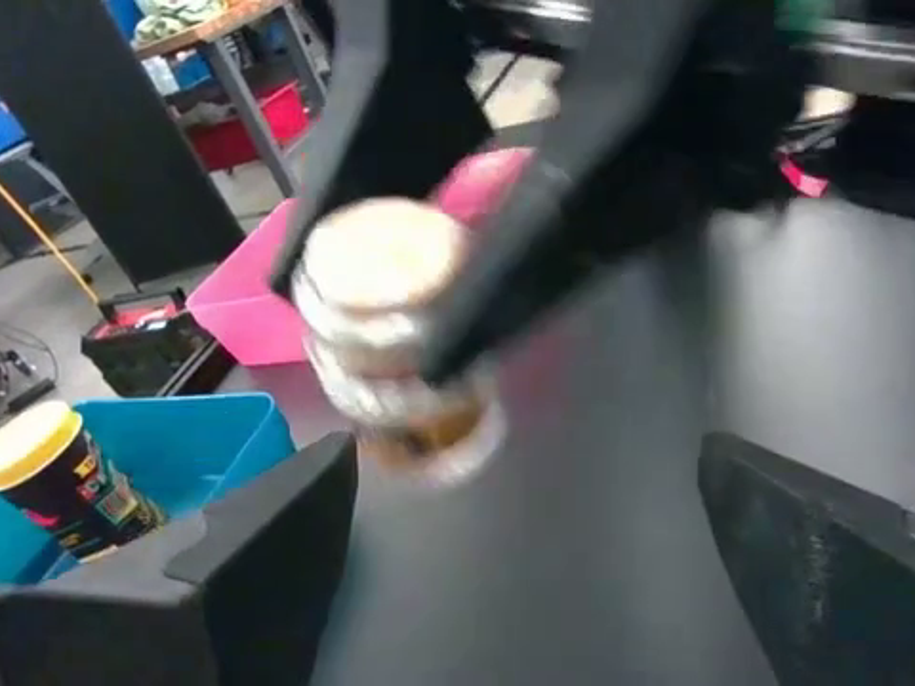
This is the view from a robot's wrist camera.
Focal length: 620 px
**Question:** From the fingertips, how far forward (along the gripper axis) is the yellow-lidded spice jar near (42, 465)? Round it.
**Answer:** 16 centimetres

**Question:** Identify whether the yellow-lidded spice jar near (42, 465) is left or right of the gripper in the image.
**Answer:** left

